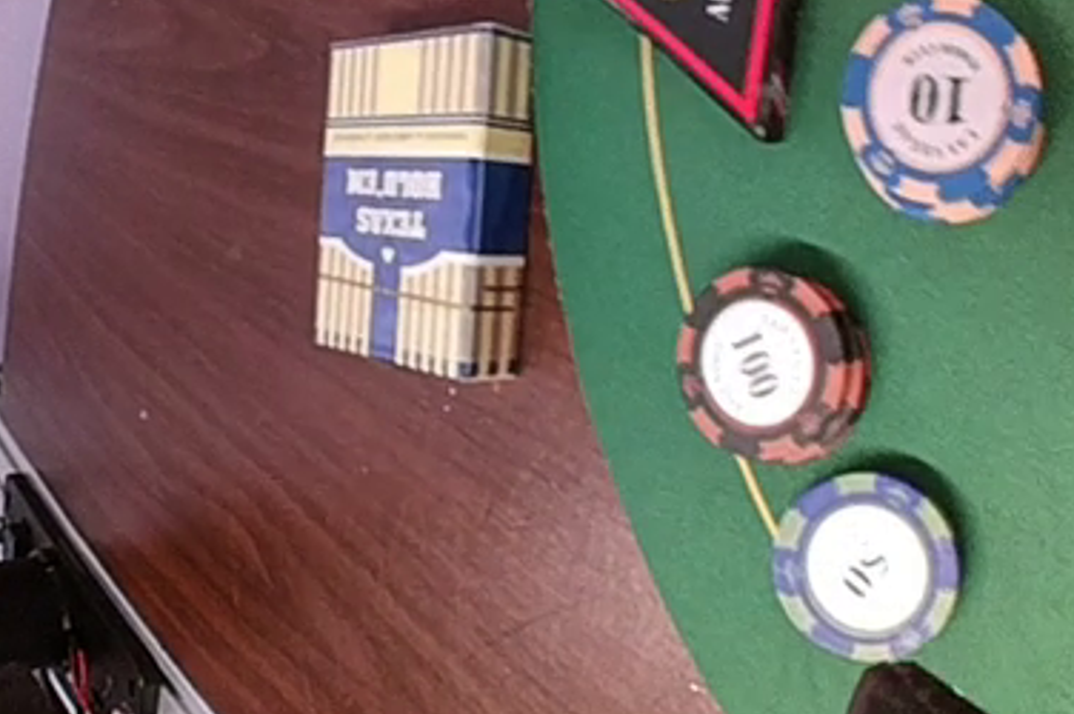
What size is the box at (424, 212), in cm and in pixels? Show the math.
Actual size ~ 9.0 cm
Endpoints: (417, 371), (434, 31)
Size in pixels = sqrt((434 - 417)**2 + (371 - 31)**2) = 340 px
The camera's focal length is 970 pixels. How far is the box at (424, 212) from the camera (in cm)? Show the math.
Depth = focal length * actual size / size in pixels = 970 * 9.0 / 340 = 25.7 cm
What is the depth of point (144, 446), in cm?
41.9
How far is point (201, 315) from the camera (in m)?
0.381
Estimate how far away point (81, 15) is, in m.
0.492
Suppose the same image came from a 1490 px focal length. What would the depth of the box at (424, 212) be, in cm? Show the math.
Depth = focal length * actual size / size in pixels = 1490 * 9.0 / 340 = 39.4 cm
